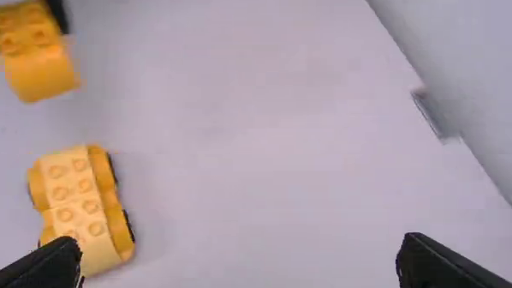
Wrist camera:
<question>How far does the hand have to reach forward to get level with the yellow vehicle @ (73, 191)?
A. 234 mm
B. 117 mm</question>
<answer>B</answer>
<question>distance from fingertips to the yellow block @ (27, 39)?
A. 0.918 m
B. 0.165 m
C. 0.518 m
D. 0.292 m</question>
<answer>B</answer>
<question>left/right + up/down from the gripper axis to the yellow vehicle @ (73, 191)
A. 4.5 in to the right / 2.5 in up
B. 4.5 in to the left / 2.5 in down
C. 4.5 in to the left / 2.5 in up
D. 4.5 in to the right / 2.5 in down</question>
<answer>B</answer>
